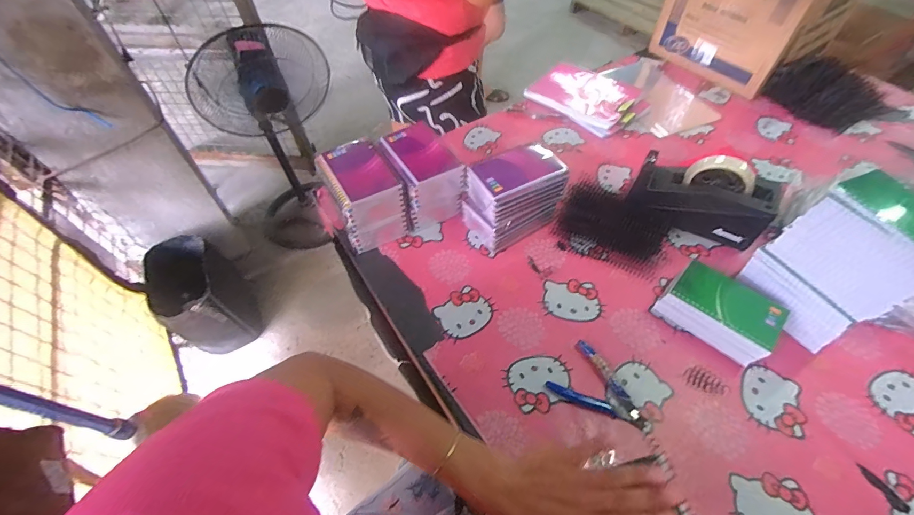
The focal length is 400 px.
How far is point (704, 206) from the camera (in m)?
0.605
